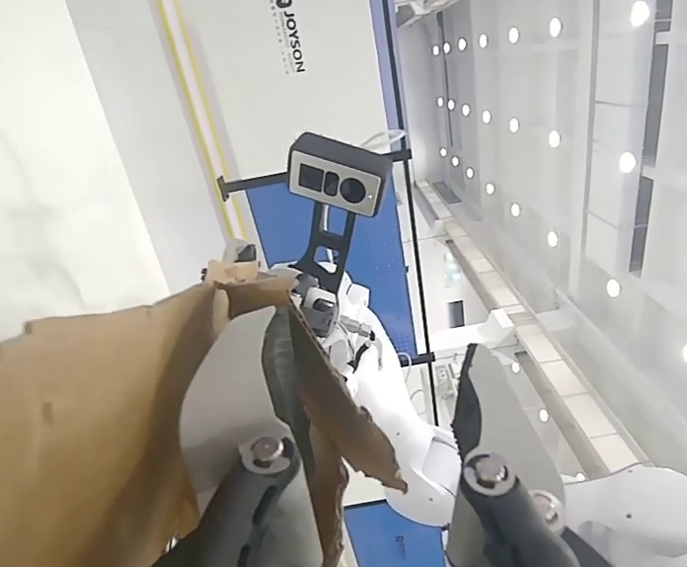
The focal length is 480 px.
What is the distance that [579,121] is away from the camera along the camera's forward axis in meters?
5.870

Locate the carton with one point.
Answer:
(55, 440)

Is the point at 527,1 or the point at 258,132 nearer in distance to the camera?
the point at 258,132

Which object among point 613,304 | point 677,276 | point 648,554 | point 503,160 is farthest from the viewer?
point 503,160

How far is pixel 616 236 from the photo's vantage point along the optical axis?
5576 mm

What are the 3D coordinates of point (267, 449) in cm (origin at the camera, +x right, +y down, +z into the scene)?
(-1.4, 3.0, 8.5)

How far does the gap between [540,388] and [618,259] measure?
2047 mm

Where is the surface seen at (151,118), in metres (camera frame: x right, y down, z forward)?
(-0.871, -0.745, 2.333)

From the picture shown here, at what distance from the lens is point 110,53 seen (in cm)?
202.6

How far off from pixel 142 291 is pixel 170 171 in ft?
6.676

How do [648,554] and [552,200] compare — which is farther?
[552,200]

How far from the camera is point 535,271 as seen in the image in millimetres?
7163

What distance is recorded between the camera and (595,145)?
18.951 ft

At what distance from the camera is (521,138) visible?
712.5 cm

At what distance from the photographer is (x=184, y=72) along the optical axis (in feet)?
9.496

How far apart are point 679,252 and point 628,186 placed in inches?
41.46

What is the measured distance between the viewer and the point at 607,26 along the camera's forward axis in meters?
5.368

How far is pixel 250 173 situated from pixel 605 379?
17.099 feet
